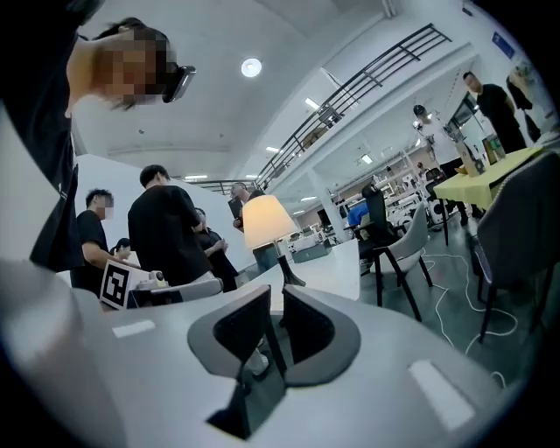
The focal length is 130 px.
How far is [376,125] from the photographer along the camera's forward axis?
2.311 meters

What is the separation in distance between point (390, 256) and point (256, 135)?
5.507m

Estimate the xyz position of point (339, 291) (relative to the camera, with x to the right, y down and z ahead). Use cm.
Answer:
(16.4, 19.3, 29.9)

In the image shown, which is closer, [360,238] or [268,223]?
[268,223]

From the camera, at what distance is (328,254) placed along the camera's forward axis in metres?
0.762

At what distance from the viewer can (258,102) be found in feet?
11.598

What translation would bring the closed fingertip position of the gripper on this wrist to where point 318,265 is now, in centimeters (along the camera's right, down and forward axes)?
(21.7, 18.5, 51.8)

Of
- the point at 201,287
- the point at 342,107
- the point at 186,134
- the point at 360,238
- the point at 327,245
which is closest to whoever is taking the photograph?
the point at 201,287

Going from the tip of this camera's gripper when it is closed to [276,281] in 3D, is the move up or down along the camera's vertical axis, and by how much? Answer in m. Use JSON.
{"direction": "down", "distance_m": 0.278}

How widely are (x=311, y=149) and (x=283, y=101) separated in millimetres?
2363

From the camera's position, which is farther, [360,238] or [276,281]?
[360,238]

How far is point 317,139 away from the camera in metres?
3.366

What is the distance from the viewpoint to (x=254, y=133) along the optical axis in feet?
14.829

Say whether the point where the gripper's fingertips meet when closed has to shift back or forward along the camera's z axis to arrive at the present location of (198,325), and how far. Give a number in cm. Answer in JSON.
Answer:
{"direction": "back", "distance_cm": 5.5}

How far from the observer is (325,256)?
2.428 feet

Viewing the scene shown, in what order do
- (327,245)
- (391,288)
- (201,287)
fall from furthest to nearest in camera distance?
1. (391,288)
2. (327,245)
3. (201,287)

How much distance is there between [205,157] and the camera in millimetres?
4577

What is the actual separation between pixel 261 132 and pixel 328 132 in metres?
2.768

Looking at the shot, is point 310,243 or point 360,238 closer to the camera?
point 310,243

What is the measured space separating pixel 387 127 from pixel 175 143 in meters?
6.448

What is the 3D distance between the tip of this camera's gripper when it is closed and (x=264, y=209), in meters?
0.343

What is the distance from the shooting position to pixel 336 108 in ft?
9.053

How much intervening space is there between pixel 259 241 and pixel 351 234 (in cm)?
307.0

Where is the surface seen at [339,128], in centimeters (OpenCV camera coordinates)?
(149.7, -216.4, 260.3)

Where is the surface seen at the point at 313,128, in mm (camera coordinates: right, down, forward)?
(1107, -2756, 3466)

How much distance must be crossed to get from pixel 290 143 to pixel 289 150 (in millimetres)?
667

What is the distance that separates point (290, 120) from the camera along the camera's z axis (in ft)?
13.811
